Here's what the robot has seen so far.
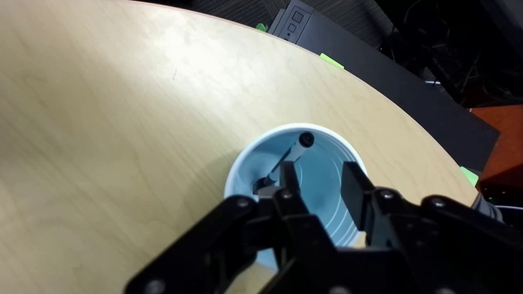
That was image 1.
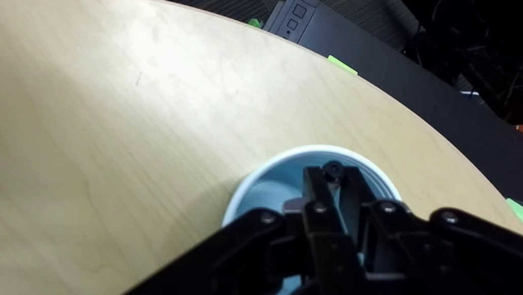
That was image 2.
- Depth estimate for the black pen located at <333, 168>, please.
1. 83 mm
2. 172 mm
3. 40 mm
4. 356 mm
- 2. 172 mm
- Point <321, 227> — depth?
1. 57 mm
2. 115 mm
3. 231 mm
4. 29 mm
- 2. 115 mm
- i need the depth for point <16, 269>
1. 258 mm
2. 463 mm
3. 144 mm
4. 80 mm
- 1. 258 mm
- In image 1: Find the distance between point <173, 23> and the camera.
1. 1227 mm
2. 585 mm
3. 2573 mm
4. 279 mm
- 4. 279 mm
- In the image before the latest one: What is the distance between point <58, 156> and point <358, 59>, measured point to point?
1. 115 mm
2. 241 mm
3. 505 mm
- 3. 505 mm
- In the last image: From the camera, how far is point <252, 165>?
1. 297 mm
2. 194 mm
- 1. 297 mm
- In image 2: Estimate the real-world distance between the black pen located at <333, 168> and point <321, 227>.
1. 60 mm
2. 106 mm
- 1. 60 mm
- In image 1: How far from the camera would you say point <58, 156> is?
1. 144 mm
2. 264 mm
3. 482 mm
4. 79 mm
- 2. 264 mm
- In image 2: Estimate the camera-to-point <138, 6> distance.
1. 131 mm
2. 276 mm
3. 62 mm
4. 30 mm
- 2. 276 mm
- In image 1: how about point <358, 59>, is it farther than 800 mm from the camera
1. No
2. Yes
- 1. No
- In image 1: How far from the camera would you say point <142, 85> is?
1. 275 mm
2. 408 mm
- 1. 275 mm
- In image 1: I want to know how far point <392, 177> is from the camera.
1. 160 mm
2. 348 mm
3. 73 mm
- 2. 348 mm
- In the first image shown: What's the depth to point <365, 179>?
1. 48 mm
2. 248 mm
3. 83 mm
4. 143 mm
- 4. 143 mm
